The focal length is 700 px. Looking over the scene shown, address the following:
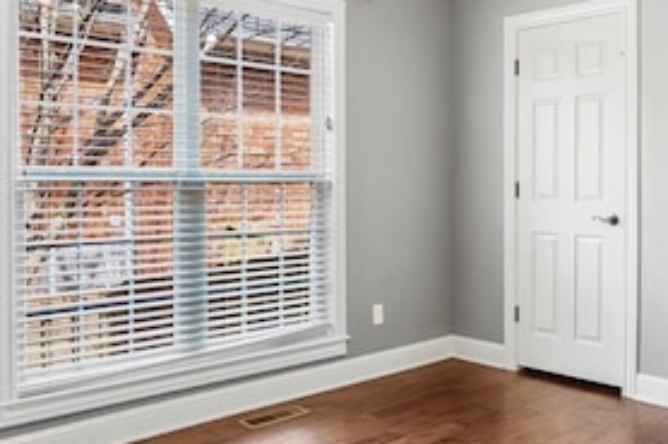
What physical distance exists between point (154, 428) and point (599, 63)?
296 centimetres

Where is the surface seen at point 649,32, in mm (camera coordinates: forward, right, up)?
(3464, 1692, 1018)

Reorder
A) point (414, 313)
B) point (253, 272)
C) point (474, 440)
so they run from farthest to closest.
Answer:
point (414, 313) → point (253, 272) → point (474, 440)

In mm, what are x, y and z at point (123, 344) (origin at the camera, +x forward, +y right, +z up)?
(3362, -916, -541)

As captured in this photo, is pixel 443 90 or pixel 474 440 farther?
pixel 443 90

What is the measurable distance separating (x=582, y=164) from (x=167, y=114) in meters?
2.25

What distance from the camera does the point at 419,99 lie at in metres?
4.41

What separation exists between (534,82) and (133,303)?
254 cm

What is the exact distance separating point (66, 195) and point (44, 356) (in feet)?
2.21

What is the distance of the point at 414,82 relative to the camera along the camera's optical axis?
4374mm

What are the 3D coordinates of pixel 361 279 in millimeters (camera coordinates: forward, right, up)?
(4182, 186, -334)

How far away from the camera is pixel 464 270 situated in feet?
15.0

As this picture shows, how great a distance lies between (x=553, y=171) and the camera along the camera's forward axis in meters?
3.99

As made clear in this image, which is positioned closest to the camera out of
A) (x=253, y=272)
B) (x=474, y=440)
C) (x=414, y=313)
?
(x=474, y=440)

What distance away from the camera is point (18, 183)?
9.98 feet

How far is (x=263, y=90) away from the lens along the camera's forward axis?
12.3ft

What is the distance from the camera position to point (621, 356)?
3.67 metres

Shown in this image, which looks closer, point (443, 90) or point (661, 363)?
point (661, 363)

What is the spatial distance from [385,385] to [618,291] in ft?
4.70

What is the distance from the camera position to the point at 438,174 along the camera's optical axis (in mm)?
4544

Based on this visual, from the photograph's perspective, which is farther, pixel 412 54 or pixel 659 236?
pixel 412 54

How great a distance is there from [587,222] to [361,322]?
4.76 feet

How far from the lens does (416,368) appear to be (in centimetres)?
440
